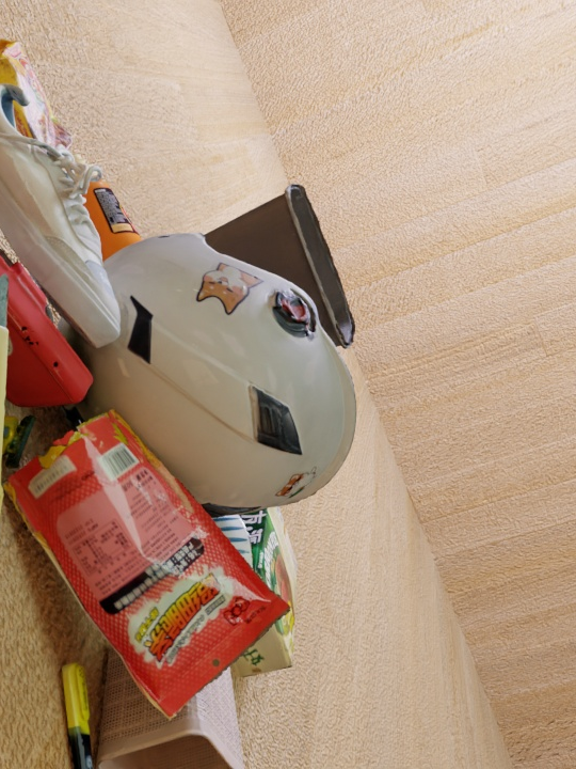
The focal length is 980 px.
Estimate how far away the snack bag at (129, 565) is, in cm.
71.8
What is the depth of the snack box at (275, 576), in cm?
107.8
